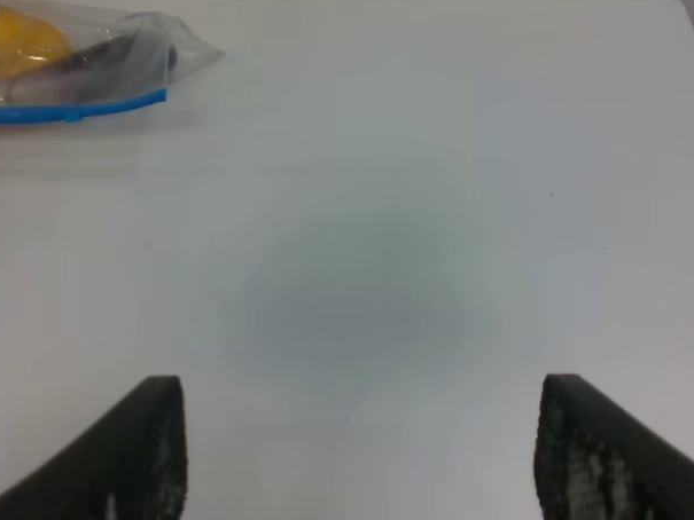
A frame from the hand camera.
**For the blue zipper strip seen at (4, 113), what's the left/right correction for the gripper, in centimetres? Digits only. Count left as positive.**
+20.2

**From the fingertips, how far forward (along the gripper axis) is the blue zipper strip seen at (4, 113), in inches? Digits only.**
13.7

